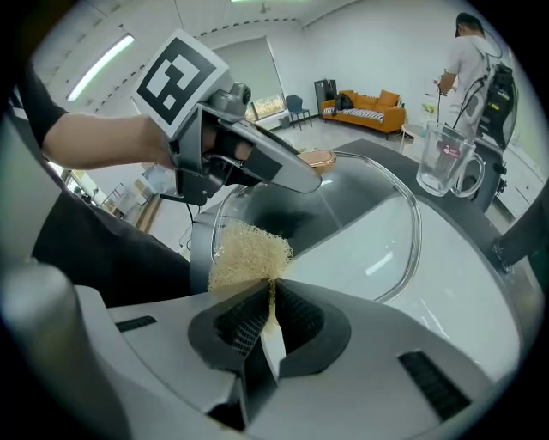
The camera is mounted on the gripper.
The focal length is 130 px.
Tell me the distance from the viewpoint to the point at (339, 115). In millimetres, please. 2096 millimetres
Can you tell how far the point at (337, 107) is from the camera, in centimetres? 200.9 centimetres
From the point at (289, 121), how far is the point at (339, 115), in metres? 1.342 metres
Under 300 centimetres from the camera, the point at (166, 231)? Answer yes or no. yes
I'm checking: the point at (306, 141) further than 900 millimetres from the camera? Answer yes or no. yes
